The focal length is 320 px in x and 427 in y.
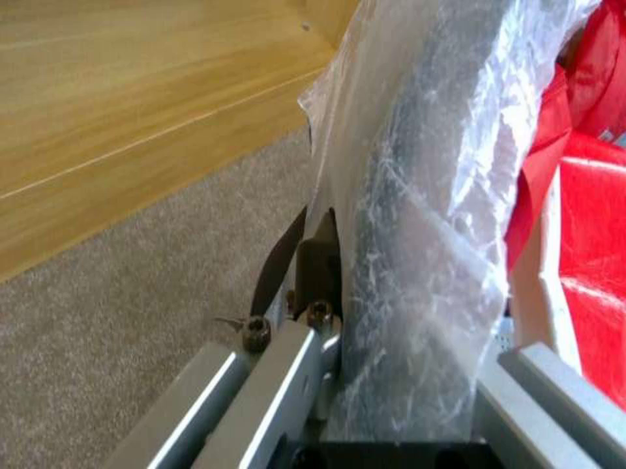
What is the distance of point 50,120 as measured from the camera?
0.31 metres

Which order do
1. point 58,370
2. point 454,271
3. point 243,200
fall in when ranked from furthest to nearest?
point 243,200
point 58,370
point 454,271

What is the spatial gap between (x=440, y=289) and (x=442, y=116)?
0.03m

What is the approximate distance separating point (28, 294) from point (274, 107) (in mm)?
335

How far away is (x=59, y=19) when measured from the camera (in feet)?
1.16

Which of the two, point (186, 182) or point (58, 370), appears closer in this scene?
point (58, 370)

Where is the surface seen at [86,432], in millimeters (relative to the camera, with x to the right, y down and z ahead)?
(-202, 133, 284)

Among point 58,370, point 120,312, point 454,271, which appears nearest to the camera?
point 454,271

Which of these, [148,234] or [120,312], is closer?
[120,312]

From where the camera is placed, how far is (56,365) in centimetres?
29.7

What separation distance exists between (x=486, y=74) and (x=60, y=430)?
1.208ft

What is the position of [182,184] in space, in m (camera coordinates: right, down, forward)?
(-0.168, -0.052, 0.419)

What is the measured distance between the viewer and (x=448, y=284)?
81mm

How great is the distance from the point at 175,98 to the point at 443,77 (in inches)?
14.28

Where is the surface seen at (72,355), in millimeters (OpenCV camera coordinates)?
(-230, 86, 305)

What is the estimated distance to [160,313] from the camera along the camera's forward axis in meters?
0.35

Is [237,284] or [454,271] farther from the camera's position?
[237,284]

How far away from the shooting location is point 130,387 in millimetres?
311

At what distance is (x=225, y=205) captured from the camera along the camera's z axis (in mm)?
438

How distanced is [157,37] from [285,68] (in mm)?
173

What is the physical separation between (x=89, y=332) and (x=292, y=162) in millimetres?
324

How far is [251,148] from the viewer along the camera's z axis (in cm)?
48.7

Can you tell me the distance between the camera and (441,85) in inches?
3.31
